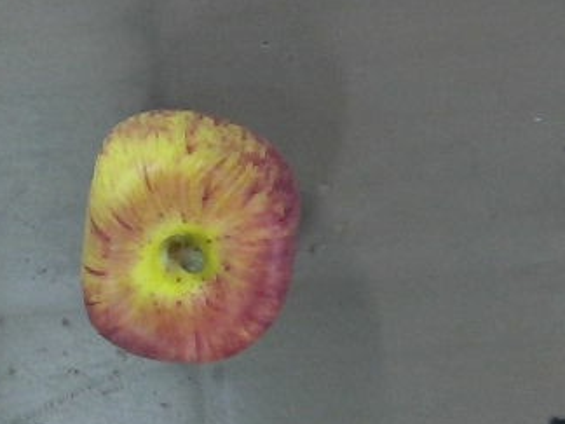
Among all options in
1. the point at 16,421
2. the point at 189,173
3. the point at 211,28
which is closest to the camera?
the point at 189,173

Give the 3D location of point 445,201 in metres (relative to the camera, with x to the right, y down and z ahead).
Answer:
(0.054, -0.004, 0.273)

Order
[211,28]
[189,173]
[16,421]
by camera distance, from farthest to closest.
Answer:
[16,421] > [211,28] > [189,173]

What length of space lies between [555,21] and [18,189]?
0.185m

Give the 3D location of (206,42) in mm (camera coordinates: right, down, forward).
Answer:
(-25, -55, 262)

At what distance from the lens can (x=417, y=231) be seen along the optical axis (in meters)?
0.274

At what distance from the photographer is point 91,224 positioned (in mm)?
210

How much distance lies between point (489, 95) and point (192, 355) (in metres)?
0.130

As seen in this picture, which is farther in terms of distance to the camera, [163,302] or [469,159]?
[469,159]

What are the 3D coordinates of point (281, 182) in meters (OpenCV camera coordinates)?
(0.000, -0.008, 0.218)

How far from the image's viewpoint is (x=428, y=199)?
0.273 metres

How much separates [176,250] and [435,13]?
0.389ft

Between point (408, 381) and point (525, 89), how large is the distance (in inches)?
4.13

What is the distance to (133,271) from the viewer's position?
0.209 m

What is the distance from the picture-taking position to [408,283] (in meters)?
0.277

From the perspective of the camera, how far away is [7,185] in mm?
268

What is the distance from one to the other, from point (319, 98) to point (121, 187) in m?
0.087

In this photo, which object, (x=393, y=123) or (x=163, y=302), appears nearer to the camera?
(x=163, y=302)

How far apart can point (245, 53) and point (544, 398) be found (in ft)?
0.506

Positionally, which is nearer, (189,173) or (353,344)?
(189,173)

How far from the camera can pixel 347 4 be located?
0.261 metres

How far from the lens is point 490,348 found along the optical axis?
0.281 m

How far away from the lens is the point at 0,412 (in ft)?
0.920
